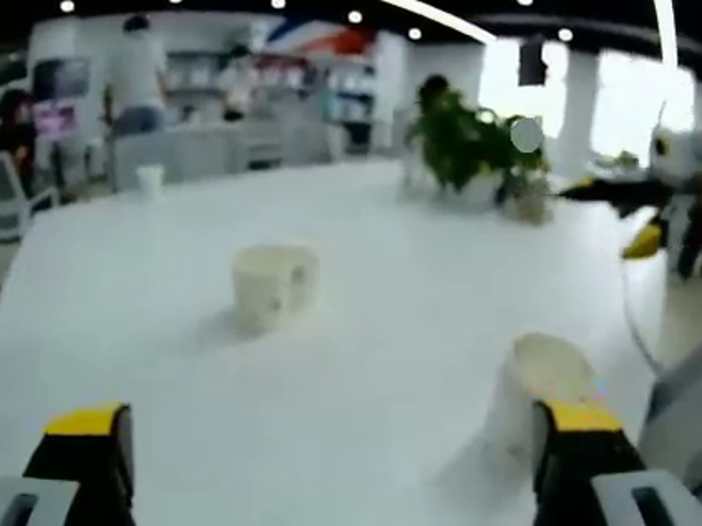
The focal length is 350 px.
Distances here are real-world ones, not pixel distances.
Please give distance of the spot at pixel <196, 20> from the spot at pixel <253, 14>.

0.87 m

Please compare the spot at pixel <253, 14> and the spot at pixel <113, 176> and say which is nearer to the camera.

the spot at pixel <113, 176>

Say the depth of the spot at pixel <196, 20>.

3.75 m

Depth-wise, which is further back, the spot at pixel <186, 350> or the spot at pixel <482, 93>?

the spot at pixel <482, 93>

Could you work out the distance between the spot at pixel <40, 350> and the spot at pixel <482, 93>?

6.27 m

Now find how far the spot at pixel <113, 176> is from the spot at pixel <186, 350>.

0.84 m

